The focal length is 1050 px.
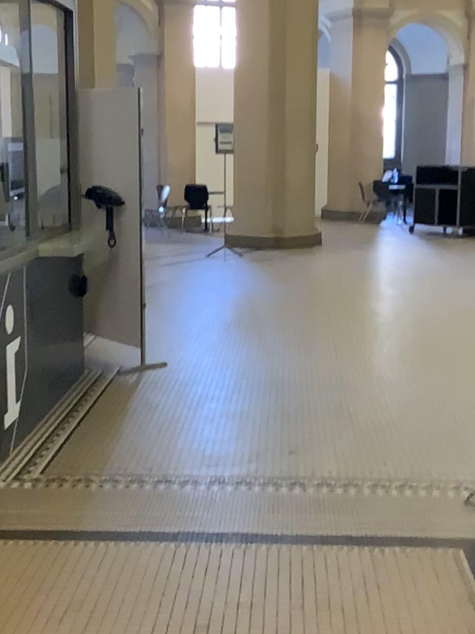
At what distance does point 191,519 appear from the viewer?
440 centimetres

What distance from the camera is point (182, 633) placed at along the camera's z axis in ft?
11.1

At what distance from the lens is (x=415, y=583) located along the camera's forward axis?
12.4 ft

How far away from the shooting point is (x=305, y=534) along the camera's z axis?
13.9ft

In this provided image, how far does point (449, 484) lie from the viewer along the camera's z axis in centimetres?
473

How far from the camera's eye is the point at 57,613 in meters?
3.53
